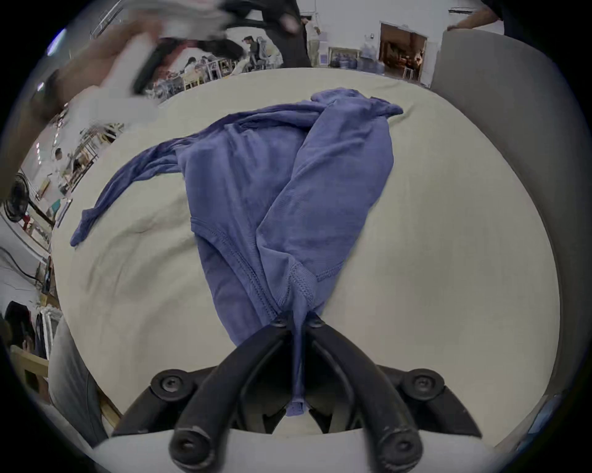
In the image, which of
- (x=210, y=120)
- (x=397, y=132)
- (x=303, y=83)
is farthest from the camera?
(x=303, y=83)

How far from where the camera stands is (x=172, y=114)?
1.545 ft

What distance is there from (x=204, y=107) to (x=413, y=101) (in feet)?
2.239

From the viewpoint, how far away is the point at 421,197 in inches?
6.58

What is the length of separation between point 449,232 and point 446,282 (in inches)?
2.16

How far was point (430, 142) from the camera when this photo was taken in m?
0.231

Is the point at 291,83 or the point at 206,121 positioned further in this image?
the point at 291,83

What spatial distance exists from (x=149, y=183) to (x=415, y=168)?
1.355ft

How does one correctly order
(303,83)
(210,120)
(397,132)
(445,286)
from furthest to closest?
(303,83)
(210,120)
(397,132)
(445,286)

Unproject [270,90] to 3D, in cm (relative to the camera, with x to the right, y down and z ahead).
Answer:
(-8.1, -46.3, 42.4)

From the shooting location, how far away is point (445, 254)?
0.456 ft

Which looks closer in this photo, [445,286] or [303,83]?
[445,286]

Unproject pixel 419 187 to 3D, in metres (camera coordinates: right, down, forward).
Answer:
(0.151, -0.060, 0.174)

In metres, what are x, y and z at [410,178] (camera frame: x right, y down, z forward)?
(0.145, -0.074, 0.182)

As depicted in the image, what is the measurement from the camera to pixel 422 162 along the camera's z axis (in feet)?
0.651

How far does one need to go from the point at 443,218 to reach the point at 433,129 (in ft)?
0.947

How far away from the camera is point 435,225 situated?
0.492 ft

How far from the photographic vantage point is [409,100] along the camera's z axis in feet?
1.232

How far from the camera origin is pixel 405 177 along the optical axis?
184 millimetres

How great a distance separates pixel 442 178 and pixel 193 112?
0.661 meters

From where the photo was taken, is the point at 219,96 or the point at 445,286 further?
the point at 219,96

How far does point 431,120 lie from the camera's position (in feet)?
0.964

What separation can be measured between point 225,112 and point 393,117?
39.4cm
